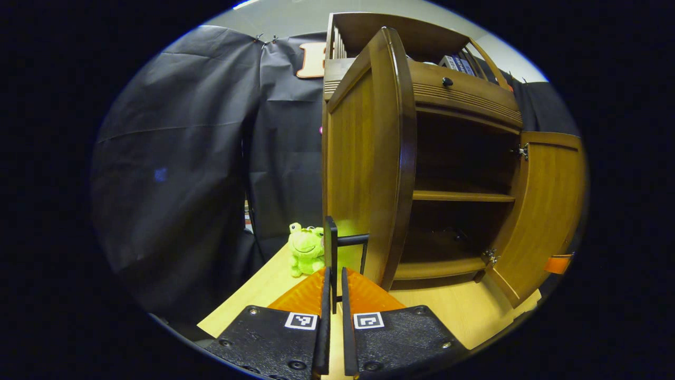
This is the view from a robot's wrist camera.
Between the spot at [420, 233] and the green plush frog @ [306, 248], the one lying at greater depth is the spot at [420, 233].
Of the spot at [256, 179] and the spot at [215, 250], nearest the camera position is the spot at [215, 250].
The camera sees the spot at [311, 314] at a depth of 65 millimetres.
